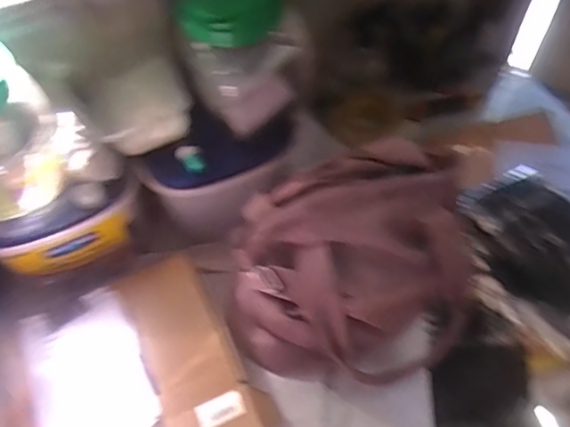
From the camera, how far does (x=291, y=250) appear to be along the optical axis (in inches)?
23.43

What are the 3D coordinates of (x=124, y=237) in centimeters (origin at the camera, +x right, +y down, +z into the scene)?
(-22.8, 3.4, 74.8)

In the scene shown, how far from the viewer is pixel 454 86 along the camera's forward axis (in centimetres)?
99.2

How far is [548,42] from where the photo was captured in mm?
1076

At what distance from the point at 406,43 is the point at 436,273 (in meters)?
0.50

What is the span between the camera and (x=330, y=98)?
3.051 ft

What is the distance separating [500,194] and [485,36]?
1.141 ft

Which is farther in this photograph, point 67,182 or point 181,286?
point 181,286

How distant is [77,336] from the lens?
662mm

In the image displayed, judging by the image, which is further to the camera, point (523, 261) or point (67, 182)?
point (523, 261)

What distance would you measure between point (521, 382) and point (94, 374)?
54.0 cm

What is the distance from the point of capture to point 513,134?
858 millimetres

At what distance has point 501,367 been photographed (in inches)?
27.25

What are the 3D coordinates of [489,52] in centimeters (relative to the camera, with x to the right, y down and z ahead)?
(37.9, -30.0, 97.8)

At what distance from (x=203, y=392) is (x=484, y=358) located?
36.9 cm

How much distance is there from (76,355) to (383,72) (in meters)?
0.68

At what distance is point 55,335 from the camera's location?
0.67 m

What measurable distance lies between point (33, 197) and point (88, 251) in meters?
0.13

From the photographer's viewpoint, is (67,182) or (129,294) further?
(129,294)

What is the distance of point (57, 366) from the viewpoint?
0.66 meters

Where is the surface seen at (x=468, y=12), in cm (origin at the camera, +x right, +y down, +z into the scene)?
(32.3, -35.4, 92.5)
